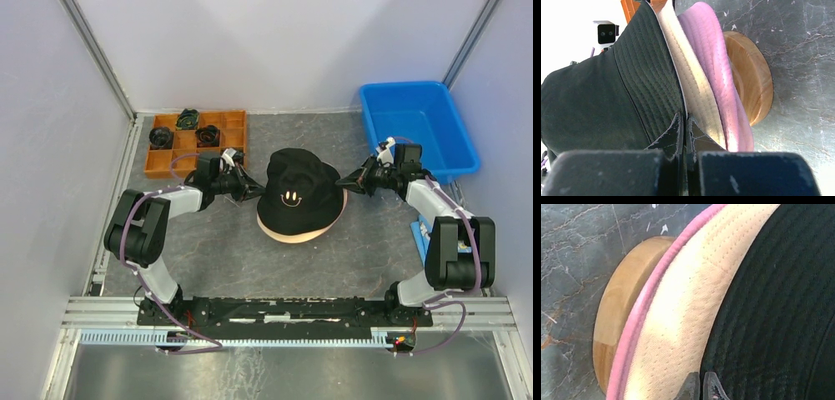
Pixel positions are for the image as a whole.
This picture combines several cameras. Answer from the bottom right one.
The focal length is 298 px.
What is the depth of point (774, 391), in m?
0.158
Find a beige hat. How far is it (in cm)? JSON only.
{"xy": [678, 325], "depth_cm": 14.2}
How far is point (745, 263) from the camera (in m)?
0.153
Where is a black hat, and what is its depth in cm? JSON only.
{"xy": [823, 309], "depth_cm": 16.6}
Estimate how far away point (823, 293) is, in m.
0.167
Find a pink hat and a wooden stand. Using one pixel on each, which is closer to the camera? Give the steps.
Pink hat: at (630, 355), depth ≈ 14.2 cm
Wooden stand: at (620, 303), depth ≈ 19.0 cm
Comparison: 14.2 < 19.0
Answer: pink hat
